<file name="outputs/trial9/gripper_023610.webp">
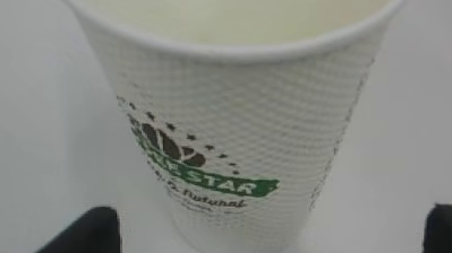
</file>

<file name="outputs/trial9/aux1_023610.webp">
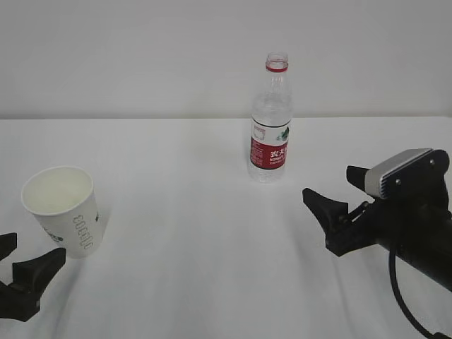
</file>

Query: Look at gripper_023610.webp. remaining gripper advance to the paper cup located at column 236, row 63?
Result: 0.5 centimetres
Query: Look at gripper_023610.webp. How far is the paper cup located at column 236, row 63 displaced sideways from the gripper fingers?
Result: left by 0.7 centimetres
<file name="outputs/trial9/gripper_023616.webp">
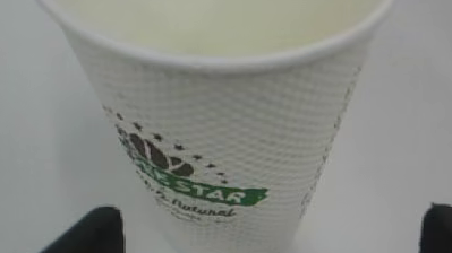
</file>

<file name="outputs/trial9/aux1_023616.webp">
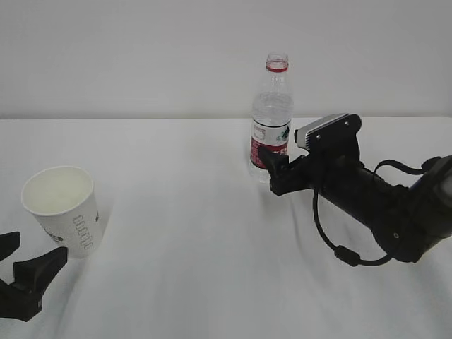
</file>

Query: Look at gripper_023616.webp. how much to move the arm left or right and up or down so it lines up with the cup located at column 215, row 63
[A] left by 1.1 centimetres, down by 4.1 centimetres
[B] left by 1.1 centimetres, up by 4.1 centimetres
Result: [B] left by 1.1 centimetres, up by 4.1 centimetres
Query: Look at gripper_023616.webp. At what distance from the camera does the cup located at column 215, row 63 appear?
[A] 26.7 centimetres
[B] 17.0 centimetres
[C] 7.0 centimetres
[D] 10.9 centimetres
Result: [D] 10.9 centimetres
